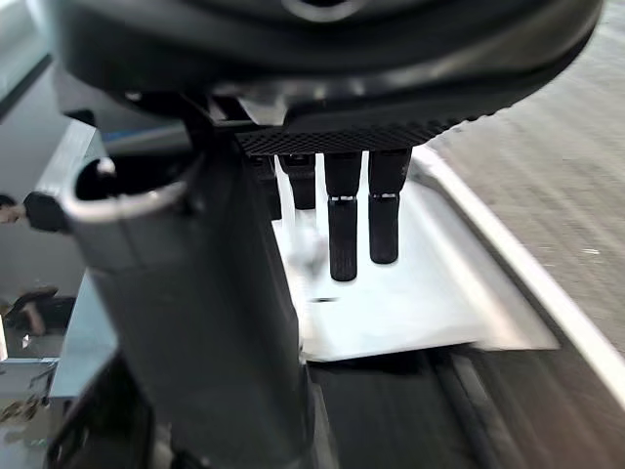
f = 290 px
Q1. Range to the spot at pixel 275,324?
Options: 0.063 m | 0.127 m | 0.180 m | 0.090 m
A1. 0.063 m

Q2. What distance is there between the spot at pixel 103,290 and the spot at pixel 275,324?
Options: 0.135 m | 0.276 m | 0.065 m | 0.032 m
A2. 0.032 m

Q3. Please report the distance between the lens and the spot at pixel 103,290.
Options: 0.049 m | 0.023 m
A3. 0.049 m

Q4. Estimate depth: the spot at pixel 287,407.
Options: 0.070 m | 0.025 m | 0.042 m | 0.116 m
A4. 0.070 m

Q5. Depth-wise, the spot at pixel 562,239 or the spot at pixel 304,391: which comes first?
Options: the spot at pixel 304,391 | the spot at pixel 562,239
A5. the spot at pixel 304,391

